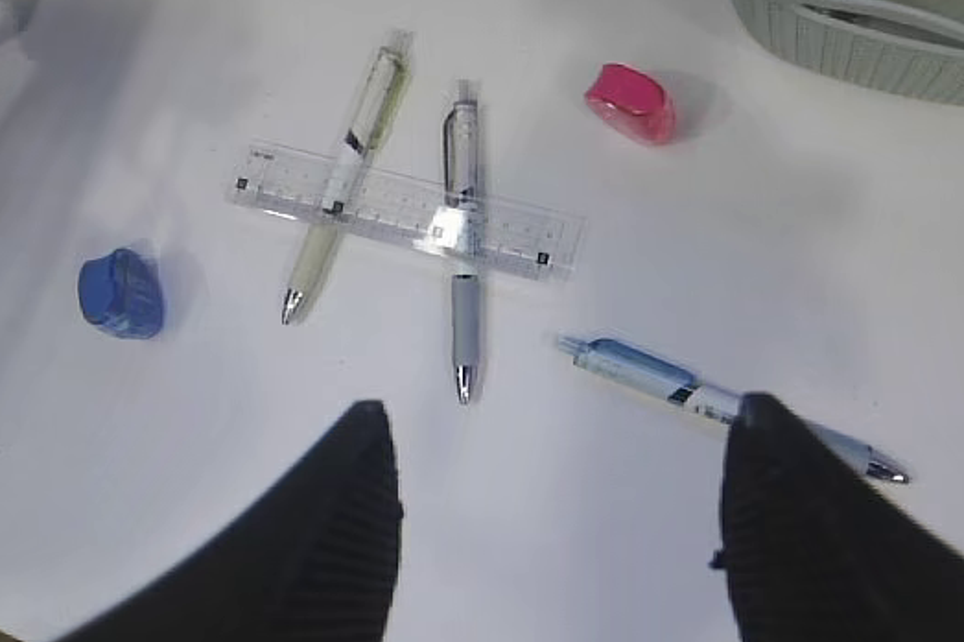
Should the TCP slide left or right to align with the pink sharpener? Right
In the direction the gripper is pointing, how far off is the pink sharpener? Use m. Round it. 0.27 m
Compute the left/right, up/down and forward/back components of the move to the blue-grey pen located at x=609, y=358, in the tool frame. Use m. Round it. Right by 0.03 m, down by 0.13 m, forward by 0.22 m
